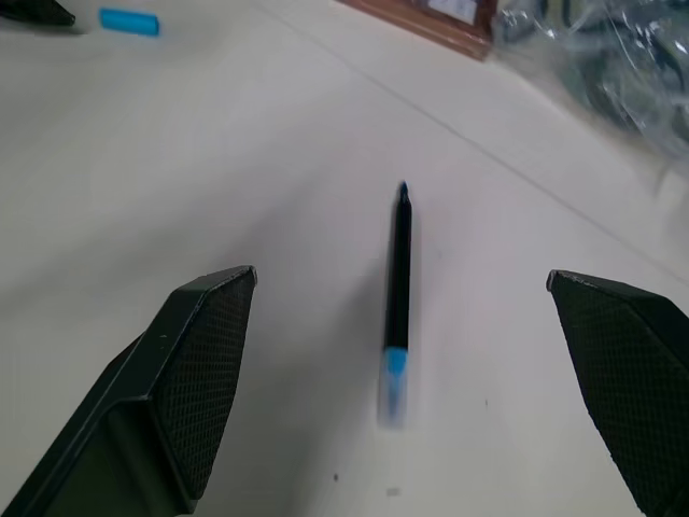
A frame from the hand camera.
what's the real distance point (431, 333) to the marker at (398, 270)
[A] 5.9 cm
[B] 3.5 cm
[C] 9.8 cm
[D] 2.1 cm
B

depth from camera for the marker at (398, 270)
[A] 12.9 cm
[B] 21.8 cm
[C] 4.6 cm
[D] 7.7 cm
B

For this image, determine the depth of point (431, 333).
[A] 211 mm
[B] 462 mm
A

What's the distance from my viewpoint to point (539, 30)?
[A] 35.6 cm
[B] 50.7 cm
A

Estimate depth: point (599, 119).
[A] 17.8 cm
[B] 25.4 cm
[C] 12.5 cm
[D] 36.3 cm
D

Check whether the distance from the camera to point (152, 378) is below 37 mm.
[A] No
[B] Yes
A

